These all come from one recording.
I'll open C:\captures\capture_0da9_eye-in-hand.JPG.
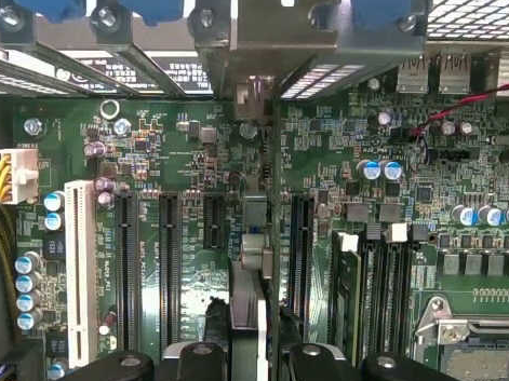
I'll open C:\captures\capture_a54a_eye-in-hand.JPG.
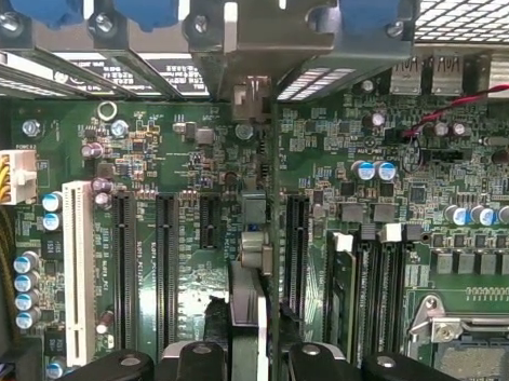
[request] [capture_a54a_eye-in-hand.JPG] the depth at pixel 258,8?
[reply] 3.4 in
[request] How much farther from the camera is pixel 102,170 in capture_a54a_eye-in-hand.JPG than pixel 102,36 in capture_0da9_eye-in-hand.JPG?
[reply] 4.3 in
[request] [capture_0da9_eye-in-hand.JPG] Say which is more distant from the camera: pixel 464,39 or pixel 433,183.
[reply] Pixel 433,183
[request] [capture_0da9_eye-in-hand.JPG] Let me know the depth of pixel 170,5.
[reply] 3.0 in
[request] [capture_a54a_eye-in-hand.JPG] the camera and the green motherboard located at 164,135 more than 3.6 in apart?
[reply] Yep
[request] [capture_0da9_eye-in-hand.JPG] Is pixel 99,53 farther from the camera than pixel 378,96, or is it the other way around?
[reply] Pixel 378,96
